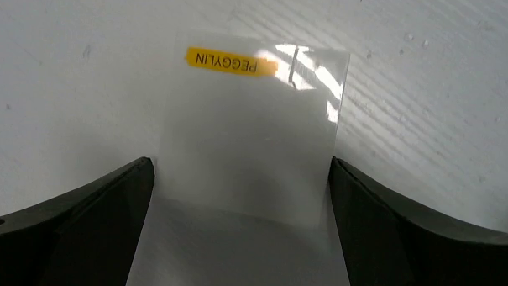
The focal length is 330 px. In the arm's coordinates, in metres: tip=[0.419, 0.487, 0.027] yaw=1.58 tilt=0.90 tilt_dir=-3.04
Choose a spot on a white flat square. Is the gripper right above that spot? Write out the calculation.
White flat square: pixel (250, 124)
Spot straight below the gripper: (241, 165)
Offset right in the image: about 0.004 m
Offset up in the image: about 0.019 m
Image right, in the arm's axes = (cos(yaw), sin(yaw)) = (cos(1.58), sin(1.58)) = (-0.009, 1.000)
Image up, in the arm's axes = (-sin(yaw), cos(yaw)) = (-1.000, -0.009)
Move = offset right * image right + offset up * image up = 0.004 * (-0.009, 1.000) + 0.019 * (-1.000, -0.009) = (-0.019, 0.004) m
Goal = tip + move = (0.419, 0.487) + (-0.019, 0.004) = (0.400, 0.491) m
Distance to move = sqrt((-0.019)^2 + 0.004^2) = 0.019 m
Lined up (within 0.02 m)? 0.019 < 0.02, so yes
